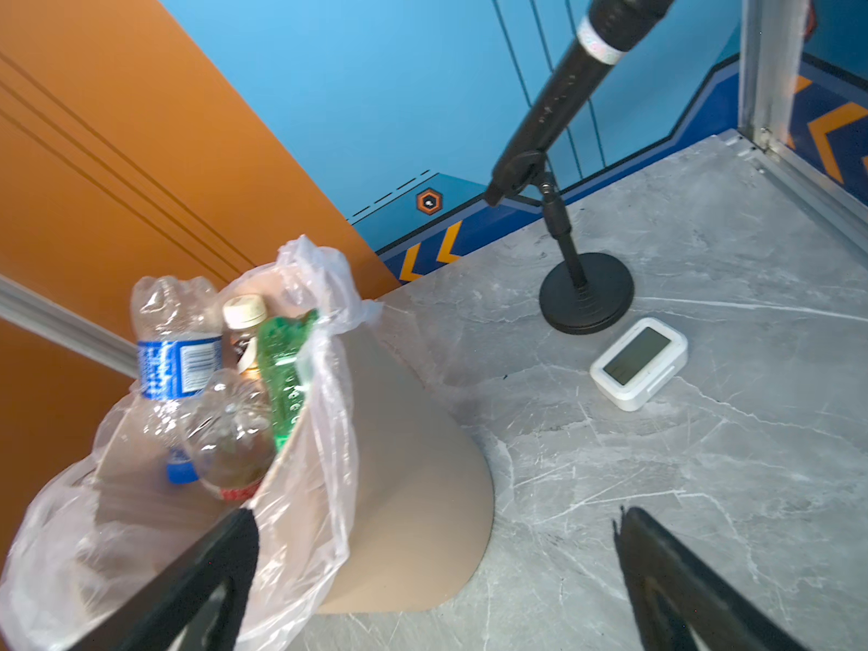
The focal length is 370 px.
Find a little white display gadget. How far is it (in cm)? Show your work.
Position in the image: (646, 357)
Opposite edges: (606, 395), (674, 329)
Size in the image = √((674 - 606)² + (395 - 329)²) = 95 px
True size ≈ 9.2 cm
Distance = focal length · true size / size in the image = 370 · 9.2 / 95 = 35.8 cm
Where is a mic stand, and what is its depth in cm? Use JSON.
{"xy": [588, 287], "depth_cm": 46.0}
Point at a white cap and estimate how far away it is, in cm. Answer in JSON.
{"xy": [246, 307], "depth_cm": 30.9}
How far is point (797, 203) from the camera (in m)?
0.41
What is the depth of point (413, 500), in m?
0.27
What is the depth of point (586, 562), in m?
0.33
